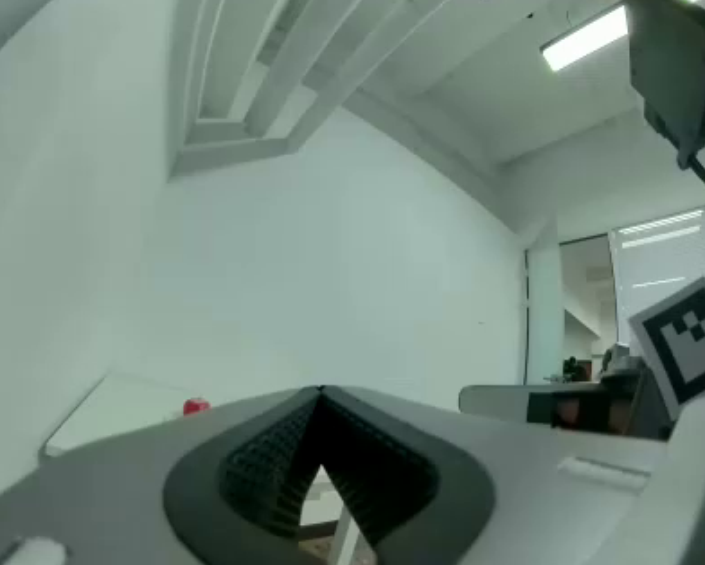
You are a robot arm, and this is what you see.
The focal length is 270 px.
[INFO] pixel (268, 166) observed depth (meters): 1.21
[INFO] pixel (240, 85) camera range (meters): 0.92
[INFO] pixel (227, 89) depth value (meters): 0.93
[INFO] deeper object, pixel (322, 378) vs pixel (531, 141): pixel (531, 141)
